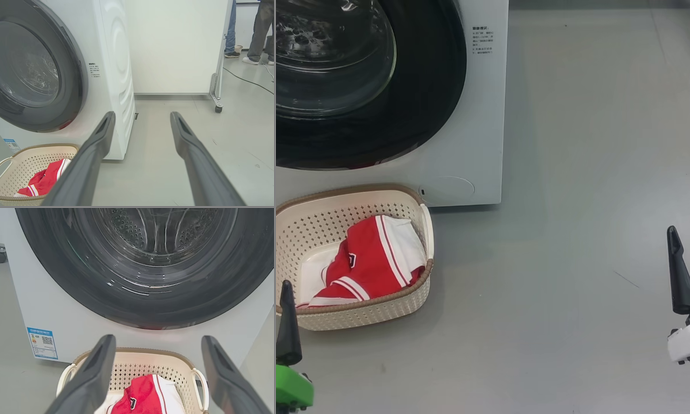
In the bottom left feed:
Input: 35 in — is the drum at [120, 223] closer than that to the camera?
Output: yes
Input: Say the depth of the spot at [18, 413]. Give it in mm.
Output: 477 mm or so.
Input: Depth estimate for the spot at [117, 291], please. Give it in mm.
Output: Estimated at 461 mm.
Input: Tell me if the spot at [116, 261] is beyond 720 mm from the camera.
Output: no
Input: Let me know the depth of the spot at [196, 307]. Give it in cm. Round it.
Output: Its depth is about 44 cm.
